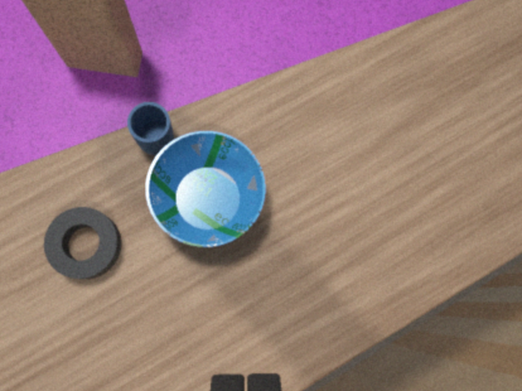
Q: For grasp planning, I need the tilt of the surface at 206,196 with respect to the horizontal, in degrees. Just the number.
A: 0
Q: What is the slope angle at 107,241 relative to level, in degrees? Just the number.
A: 0
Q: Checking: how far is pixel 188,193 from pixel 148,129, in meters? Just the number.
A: 0.073
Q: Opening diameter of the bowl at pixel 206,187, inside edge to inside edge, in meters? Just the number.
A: 0.097
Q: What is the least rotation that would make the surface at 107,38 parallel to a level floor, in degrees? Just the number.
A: 90
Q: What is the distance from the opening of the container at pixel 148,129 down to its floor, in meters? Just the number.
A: 0.037
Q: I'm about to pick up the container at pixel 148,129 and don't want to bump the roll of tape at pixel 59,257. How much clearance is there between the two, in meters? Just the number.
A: 0.068
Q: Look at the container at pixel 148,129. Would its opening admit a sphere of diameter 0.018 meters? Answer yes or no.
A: Yes
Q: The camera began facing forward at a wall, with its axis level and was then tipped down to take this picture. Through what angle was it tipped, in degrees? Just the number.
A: 77
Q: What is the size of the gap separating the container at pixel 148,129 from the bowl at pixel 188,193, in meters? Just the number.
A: 0.010
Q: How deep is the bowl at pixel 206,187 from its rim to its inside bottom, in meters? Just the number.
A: 0.041
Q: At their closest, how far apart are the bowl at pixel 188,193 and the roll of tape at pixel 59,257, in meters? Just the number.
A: 0.042
